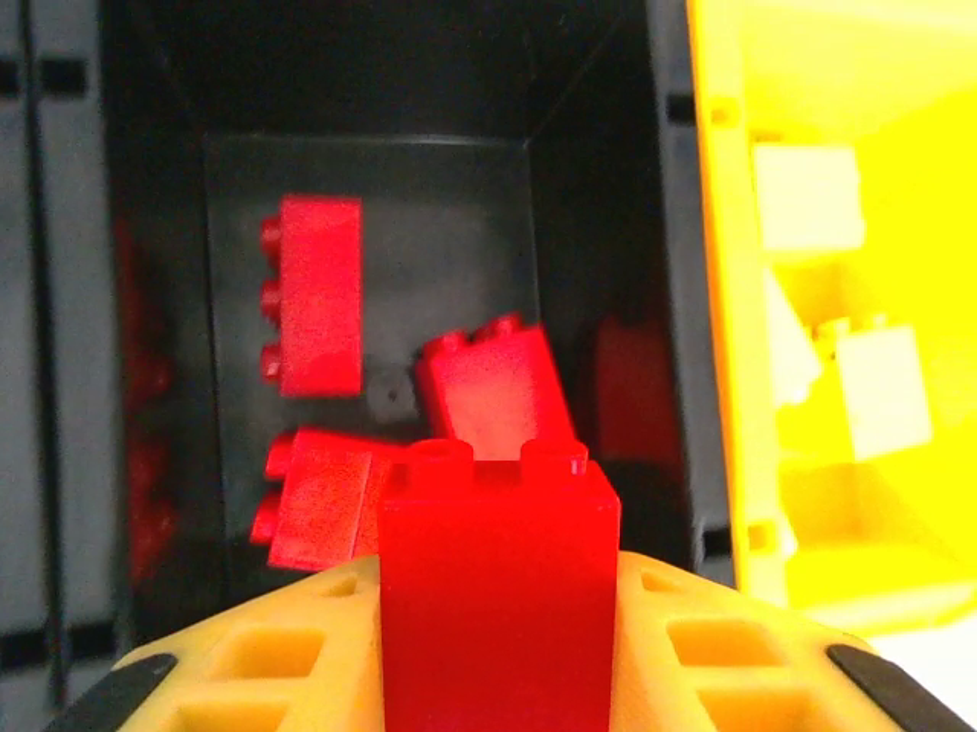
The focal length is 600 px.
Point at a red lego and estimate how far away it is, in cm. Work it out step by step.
Pixel: (499, 549)
Endpoints: (380, 585), (614, 585)
Size in the image = 614 − 380 = 234 px
True size ≈ 3.0 cm
Depth = focal length × true size ÷ size in the image = 600 × 3.0 ÷ 234 = 7.7 cm
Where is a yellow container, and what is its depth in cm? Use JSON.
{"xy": [835, 105], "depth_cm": 18.1}
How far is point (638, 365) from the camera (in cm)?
13.5
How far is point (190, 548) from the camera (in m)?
0.13
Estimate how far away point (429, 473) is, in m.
0.08
